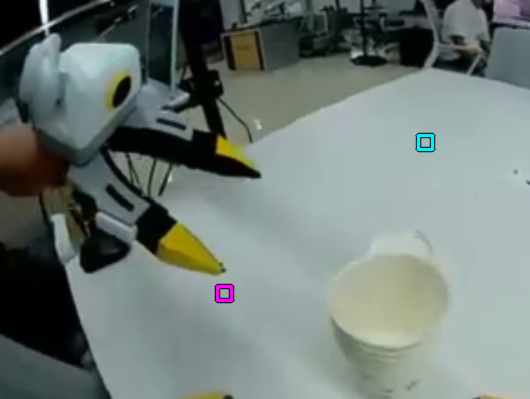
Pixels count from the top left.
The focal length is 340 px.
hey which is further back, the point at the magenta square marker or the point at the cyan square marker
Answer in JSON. {"value": "point at the cyan square marker"}
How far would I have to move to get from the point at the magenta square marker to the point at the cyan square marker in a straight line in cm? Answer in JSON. {"value_cm": 44.8}
